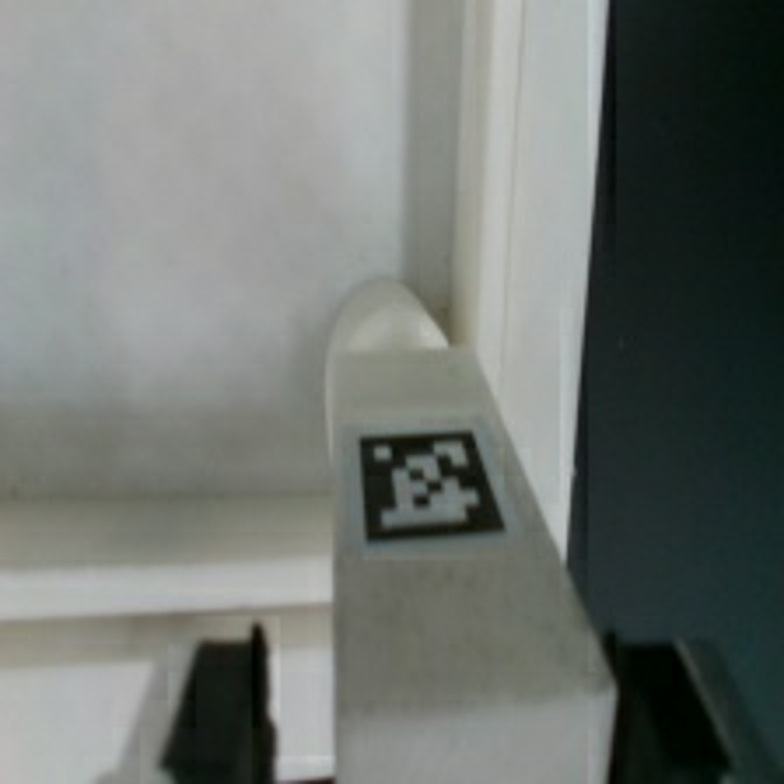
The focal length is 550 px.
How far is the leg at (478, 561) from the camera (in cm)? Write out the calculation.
Real span: about 3.1 cm
Endpoints: (336, 564), (557, 560)
Span in pixels = sqrt((557 - 336)^2 + (564 - 560)^2) = 221 px
Depth = focal length * real span / span in pixels = 550 * 3.1 / 221 = 7.7 cm
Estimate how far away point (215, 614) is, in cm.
13.5
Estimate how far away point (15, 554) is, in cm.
12.9
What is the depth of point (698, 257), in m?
0.176
